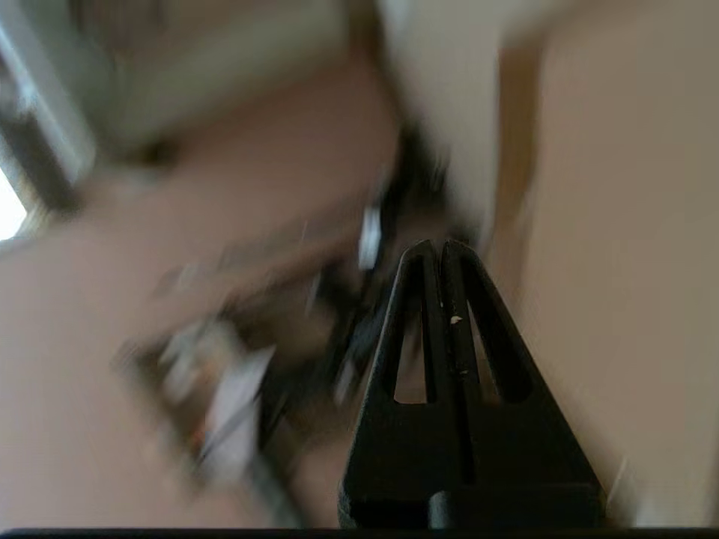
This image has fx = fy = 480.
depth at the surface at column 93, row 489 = 1526 mm
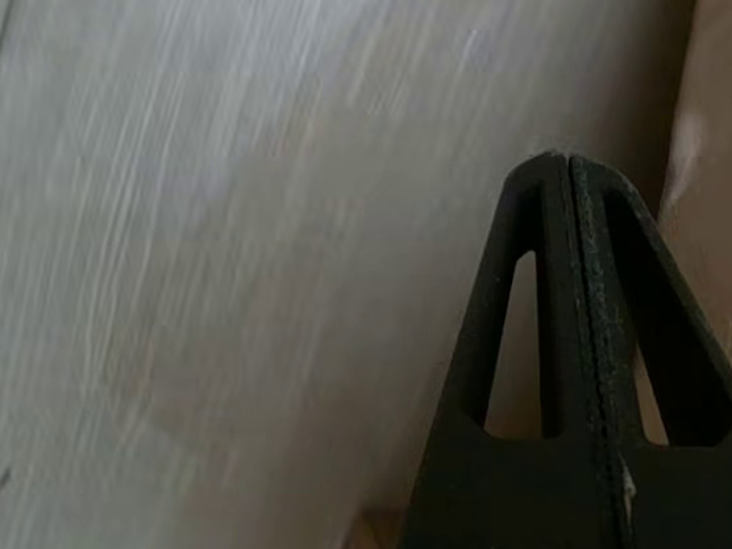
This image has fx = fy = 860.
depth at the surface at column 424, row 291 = 240 mm
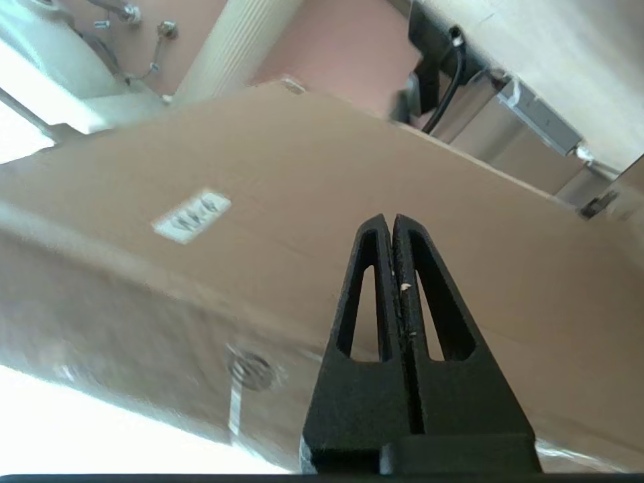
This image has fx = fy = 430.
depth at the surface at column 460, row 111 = 1165 mm
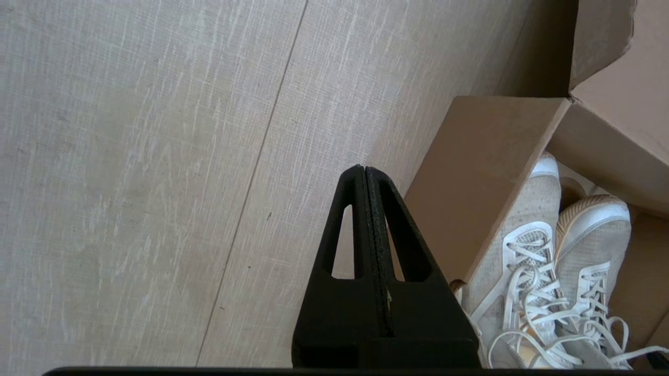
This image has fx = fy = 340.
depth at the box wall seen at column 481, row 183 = 242 mm
